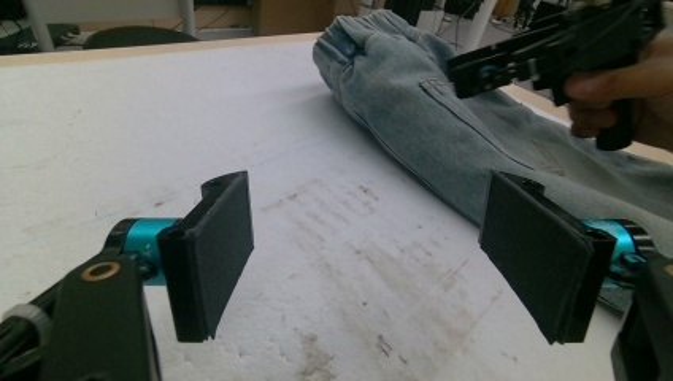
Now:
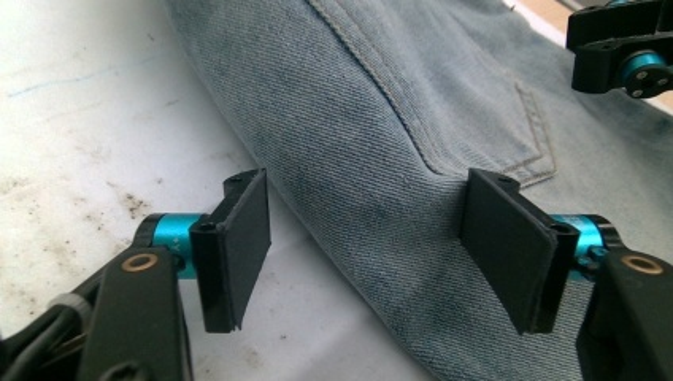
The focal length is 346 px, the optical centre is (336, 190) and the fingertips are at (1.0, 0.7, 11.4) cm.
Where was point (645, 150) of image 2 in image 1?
[620, 173]
